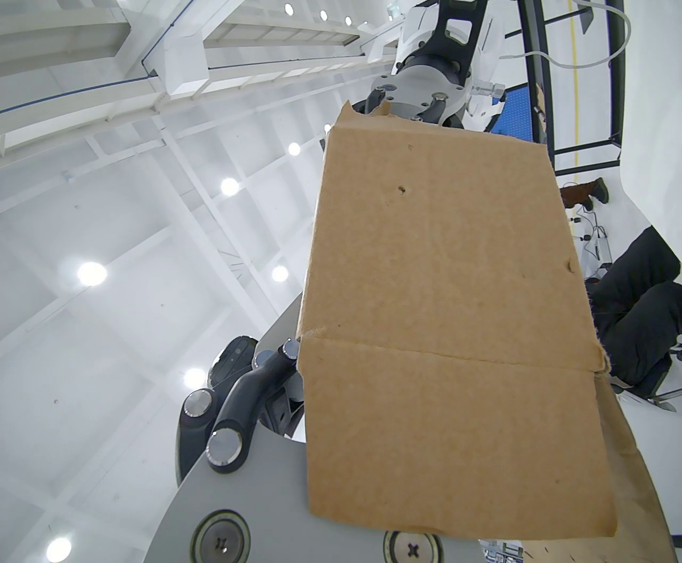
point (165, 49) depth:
3.2 m.
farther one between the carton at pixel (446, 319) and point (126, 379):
Point (126, 379).
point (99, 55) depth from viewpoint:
3.4 m.
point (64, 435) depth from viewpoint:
3.3 m.
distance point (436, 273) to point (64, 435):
5.3 m.
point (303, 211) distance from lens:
5.6 m.
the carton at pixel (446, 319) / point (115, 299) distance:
4.7 m.
